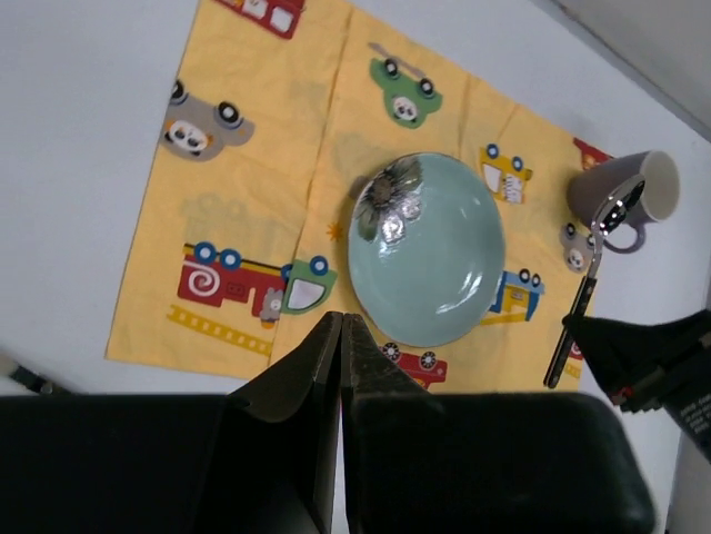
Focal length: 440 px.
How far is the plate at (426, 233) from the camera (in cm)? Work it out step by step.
Actual size ≈ 19.7 cm
Edges: (426, 152), (426, 346)
Size in pixels = 346 - 152 = 194 px
Distance = focal length * actual size / size in pixels = 440 * 19.7 / 194 = 44.7 cm
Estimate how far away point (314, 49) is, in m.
0.401
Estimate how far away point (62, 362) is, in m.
0.319
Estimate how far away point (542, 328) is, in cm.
55.0
